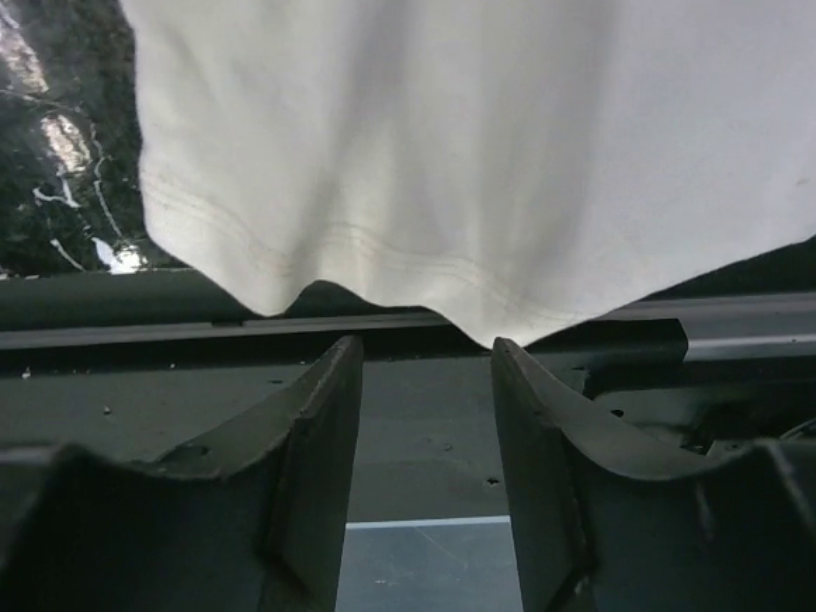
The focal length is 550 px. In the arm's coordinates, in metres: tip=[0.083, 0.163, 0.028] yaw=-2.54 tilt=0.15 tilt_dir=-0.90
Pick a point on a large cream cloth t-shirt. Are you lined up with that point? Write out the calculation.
Large cream cloth t-shirt: pixel (513, 135)
Spot straight below the gripper: (427, 304)
Error right in the image ≈ 0.022 m
Error up in the image ≈ 0.053 m
Image right, in the arm's axes = (cos(yaw), sin(yaw)) = (cos(-2.54), sin(-2.54)) = (-0.824, -0.566)
Image up, in the arm's axes = (-sin(yaw), cos(yaw)) = (0.566, -0.824)
Move = error right * image right + error up * image up = 0.022 * (-0.824, -0.566) + 0.053 * (0.566, -0.824) = (0.012, -0.056) m
Target = tip + move = (0.083, 0.163) + (0.012, -0.056) = (0.095, 0.107) m
Distance to move = sqrt(0.012^2 + (-0.056)^2) = 0.057 m
Lined up (within 0.02 m)? 0.057 >= 0.02, so no
